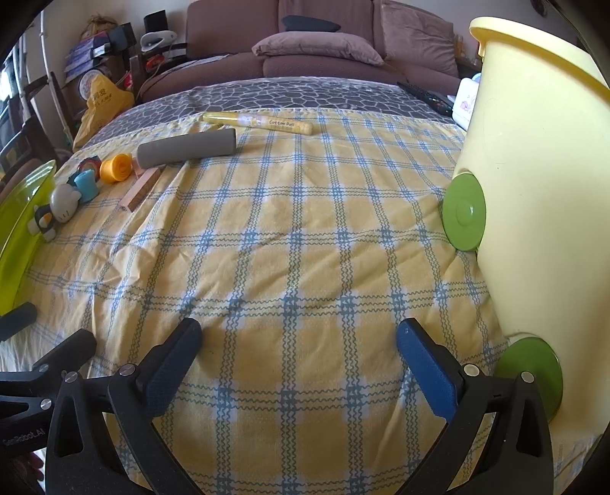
distance camera pixel 418,75
[A] 30 inches
[B] 63 inches
[A]
distance camera pixel 430,75
[A] 71 inches
[B] 47 inches
[C] 31 inches
[C]
distance camera pixel 101,262
[A] 10 inches
[B] 18 inches
[C] 5 inches
[C]
distance camera pixel 418,253
[A] 11 inches
[B] 5 inches
[C] 1 inch
[D] 3 inches
[B]
distance camera pixel 453,198
[A] 6 inches
[B] 11 inches
[A]
